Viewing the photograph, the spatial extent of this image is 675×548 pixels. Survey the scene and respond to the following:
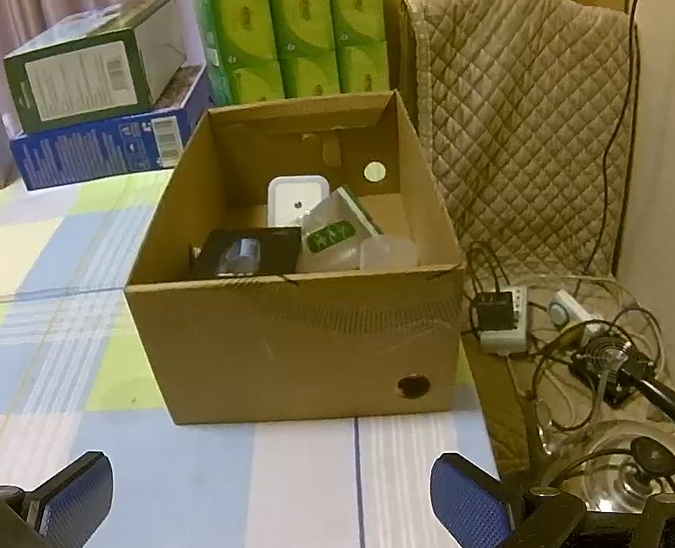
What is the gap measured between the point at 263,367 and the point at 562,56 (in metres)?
0.761

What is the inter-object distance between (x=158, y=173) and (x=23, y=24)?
3.941ft

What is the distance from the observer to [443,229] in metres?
0.398

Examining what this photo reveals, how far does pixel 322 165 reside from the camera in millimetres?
652

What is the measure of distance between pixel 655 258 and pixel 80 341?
913mm

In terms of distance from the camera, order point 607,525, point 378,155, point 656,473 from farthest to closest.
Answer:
1. point 378,155
2. point 656,473
3. point 607,525

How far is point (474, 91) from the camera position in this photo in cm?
87.3

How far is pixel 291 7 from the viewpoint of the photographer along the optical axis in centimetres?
70.8

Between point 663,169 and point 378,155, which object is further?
point 663,169

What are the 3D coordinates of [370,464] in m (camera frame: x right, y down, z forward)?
(0.024, 0.130, 0.380)

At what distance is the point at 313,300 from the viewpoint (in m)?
0.348

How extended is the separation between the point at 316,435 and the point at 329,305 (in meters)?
0.111

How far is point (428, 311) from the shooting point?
355 millimetres

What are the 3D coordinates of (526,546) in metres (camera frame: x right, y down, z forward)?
(0.028, 0.038, 0.074)

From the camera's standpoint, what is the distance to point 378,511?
1.147 ft

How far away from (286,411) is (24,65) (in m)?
0.615

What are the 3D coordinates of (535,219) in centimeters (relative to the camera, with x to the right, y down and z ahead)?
(35.7, -10.2, 99.3)

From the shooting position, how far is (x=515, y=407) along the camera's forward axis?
2.622 ft

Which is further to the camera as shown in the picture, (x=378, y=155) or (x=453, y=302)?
(x=378, y=155)

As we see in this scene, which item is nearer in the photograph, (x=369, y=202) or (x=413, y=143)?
(x=413, y=143)

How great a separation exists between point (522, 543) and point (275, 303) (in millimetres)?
283

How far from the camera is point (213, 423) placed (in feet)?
1.369

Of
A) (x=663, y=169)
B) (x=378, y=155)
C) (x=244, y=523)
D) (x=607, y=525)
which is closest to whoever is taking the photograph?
(x=607, y=525)
